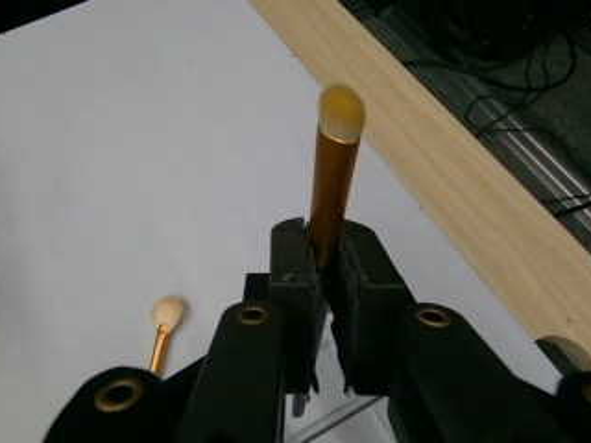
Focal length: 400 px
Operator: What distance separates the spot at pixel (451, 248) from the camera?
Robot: 0.31 metres.
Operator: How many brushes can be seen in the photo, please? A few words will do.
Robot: Two brushes
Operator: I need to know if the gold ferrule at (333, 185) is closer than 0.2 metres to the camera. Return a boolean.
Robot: True
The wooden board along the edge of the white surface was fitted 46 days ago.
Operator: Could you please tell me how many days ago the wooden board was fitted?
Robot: 46 days ago
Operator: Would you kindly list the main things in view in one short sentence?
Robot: There are makeup brushes, a black gripper, a white surface, a pale wooden edge and some dark cables.
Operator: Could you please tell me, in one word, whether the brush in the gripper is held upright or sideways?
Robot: Upright
